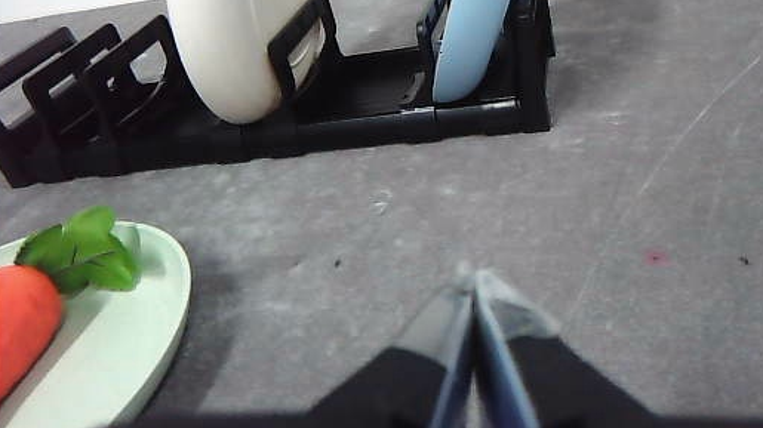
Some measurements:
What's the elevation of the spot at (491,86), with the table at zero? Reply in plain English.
It's 2.7 centimetres up.
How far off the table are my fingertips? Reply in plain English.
The drop is 12.4 centimetres.
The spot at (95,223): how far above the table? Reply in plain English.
It's 4.5 centimetres up.
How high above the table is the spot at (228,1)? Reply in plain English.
Its height is 11.5 centimetres.
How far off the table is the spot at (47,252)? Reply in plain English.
Its height is 3.9 centimetres.
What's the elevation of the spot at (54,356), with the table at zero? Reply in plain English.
Its height is 0.0 centimetres.
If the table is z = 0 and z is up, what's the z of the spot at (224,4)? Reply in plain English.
Its height is 11.4 centimetres.
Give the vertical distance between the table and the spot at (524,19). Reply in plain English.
Its height is 7.3 centimetres.
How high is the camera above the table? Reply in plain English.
It's 21.7 centimetres up.
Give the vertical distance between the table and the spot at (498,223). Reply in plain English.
It's 0.0 centimetres up.
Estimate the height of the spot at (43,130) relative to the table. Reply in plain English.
Its height is 4.0 centimetres.
